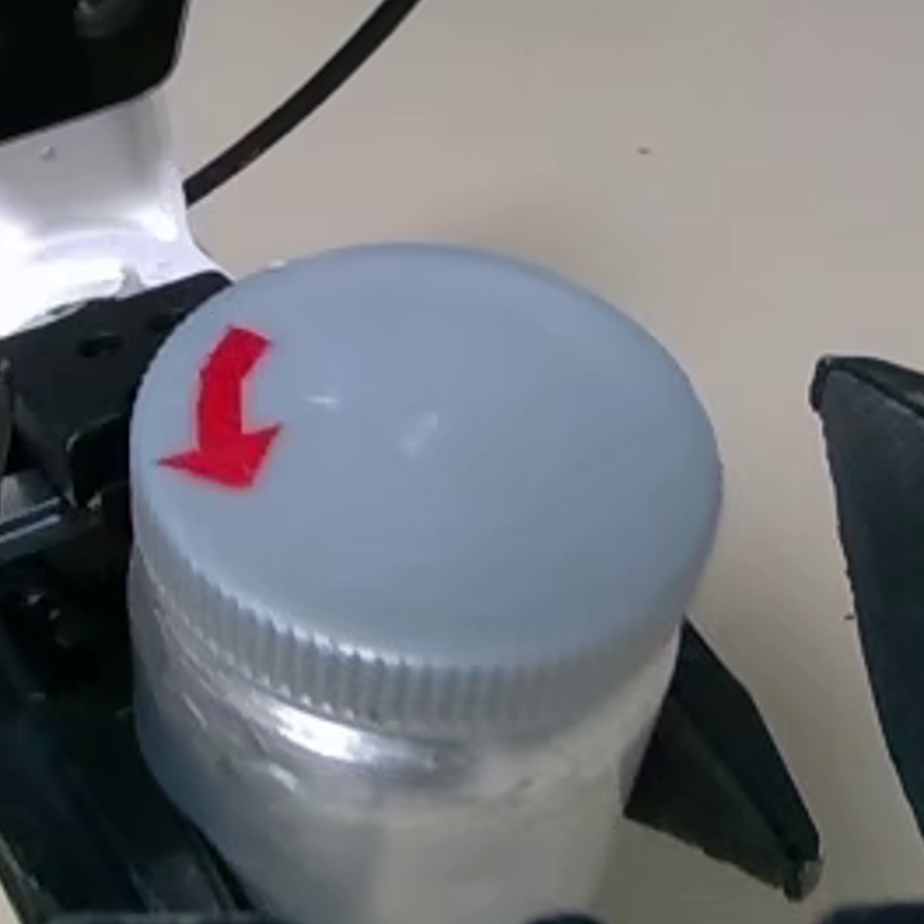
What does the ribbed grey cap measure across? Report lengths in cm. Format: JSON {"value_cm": 5}
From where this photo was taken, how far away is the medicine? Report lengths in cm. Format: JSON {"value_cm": 12}
